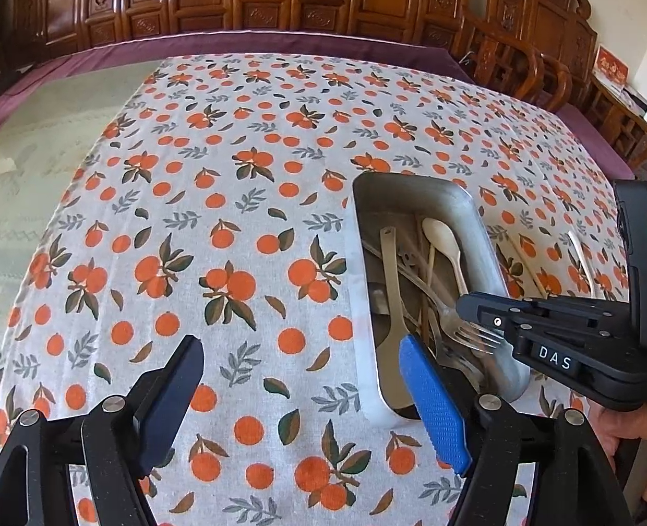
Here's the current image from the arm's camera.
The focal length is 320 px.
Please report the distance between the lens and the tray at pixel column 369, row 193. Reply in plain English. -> 29.7 cm, roughly.
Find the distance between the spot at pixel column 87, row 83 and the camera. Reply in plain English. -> It's 45.4 cm away.
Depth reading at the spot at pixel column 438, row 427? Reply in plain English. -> Estimated at 8.5 cm.
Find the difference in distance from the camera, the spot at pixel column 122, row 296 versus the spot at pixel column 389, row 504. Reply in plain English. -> Looks like 5.9 cm.
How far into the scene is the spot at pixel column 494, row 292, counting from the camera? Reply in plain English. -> The camera is 24.2 cm from the spot at pixel column 494, row 292.
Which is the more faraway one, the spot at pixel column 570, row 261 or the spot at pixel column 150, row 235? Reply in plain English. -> That's the spot at pixel column 570, row 261.
